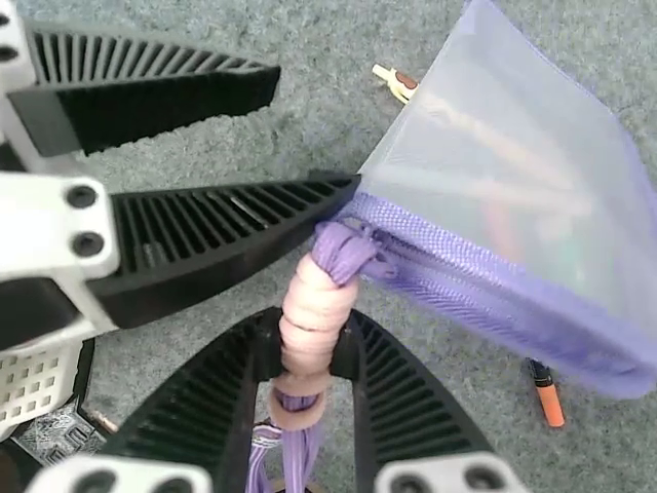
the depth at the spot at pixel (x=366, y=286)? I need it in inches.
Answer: Approx. 11.2 inches.
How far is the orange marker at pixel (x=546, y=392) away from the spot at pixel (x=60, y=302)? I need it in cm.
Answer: Approx. 26.6 centimetres.
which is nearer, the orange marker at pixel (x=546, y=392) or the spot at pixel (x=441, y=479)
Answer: The spot at pixel (x=441, y=479).
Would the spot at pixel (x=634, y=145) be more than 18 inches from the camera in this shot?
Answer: No.
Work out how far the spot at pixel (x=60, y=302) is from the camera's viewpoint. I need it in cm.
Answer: Approx. 9.5 centimetres.
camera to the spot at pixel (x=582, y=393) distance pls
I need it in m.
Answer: Approx. 0.282 metres.
